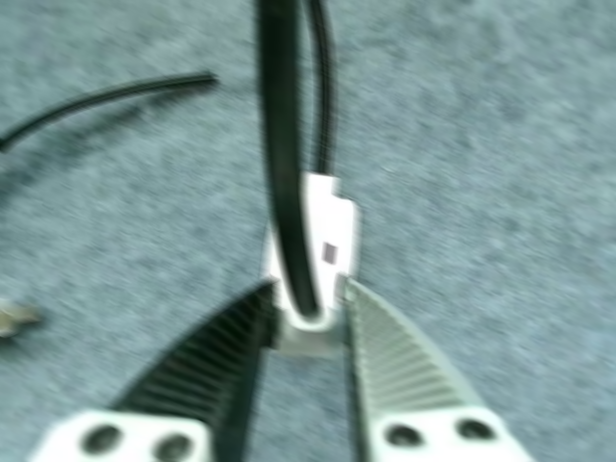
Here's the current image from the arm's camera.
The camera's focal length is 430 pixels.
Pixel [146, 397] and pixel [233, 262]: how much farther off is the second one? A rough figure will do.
8 centimetres.
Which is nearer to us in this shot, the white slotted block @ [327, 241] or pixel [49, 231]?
The white slotted block @ [327, 241].
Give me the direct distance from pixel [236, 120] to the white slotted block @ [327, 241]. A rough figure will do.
6 centimetres.
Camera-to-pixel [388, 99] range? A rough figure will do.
16 centimetres.
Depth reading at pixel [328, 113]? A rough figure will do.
15 centimetres.
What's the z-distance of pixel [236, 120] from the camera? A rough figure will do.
16 centimetres.
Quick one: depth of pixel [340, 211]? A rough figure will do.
14 centimetres.
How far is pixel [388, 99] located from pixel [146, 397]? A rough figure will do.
12 centimetres.
